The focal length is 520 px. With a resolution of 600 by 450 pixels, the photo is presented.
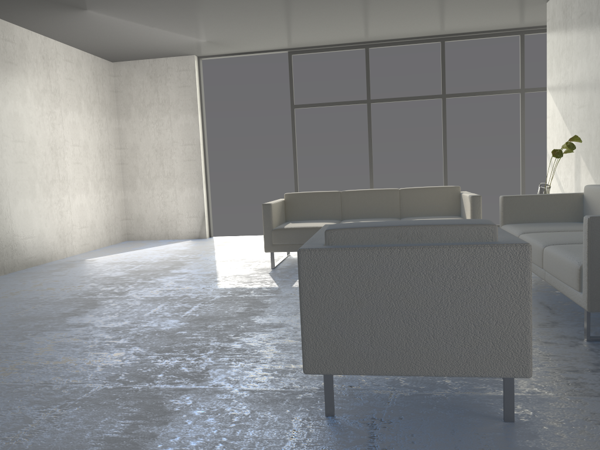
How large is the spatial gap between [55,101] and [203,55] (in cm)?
206

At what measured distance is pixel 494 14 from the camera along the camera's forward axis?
5.78m

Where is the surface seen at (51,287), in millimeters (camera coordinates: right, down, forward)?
(-2074, 520, 4333)

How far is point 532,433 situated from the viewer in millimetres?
1627

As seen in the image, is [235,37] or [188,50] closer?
[235,37]

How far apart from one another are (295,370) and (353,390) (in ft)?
1.08

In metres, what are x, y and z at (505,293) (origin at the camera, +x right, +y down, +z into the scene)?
(0.65, 0.22, 1.65)

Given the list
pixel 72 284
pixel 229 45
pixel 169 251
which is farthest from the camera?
pixel 229 45

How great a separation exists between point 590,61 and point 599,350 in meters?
3.02

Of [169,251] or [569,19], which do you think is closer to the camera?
[569,19]

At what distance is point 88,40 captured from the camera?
6.05m

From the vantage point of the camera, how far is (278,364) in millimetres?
2330

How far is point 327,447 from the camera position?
160cm

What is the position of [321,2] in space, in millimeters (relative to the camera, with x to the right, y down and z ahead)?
(210, -2181, 5096)

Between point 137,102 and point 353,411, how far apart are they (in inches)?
250

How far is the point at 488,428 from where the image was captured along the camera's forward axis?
65.9 inches

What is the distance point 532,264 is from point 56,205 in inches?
197

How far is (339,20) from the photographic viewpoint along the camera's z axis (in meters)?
5.72

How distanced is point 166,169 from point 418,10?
3.87 metres

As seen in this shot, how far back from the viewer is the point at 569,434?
1614 millimetres

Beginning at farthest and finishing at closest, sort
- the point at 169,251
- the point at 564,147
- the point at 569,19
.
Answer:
the point at 169,251, the point at 569,19, the point at 564,147

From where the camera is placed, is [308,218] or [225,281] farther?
[308,218]

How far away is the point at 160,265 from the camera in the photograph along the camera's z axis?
17.1 ft
